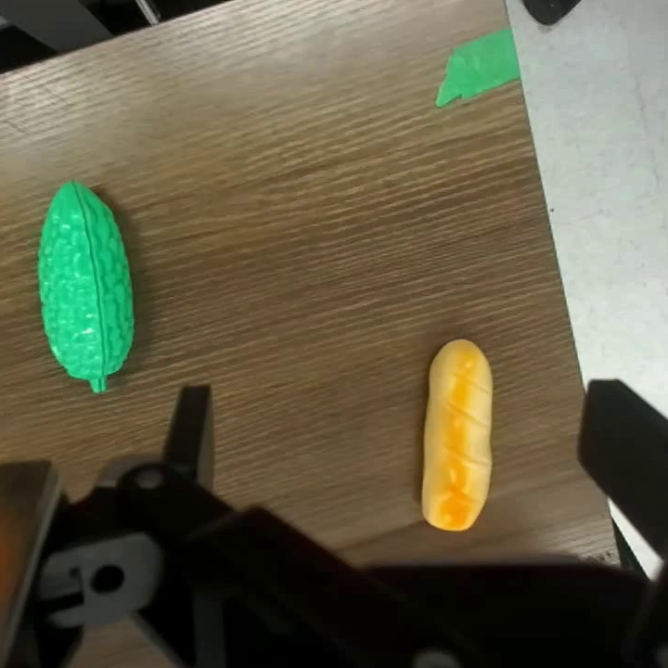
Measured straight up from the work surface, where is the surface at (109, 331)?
It's 0.04 meters up.

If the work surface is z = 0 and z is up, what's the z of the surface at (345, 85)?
It's 0.00 meters up.

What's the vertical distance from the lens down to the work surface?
The camera is at 0.35 meters.

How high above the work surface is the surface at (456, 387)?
It's 0.02 meters up.

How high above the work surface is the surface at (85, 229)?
Its height is 0.04 meters.

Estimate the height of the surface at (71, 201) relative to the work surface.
Its height is 0.03 meters.

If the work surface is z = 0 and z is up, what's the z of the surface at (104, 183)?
It's 0.00 meters up.

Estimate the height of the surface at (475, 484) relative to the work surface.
It's 0.02 meters up.

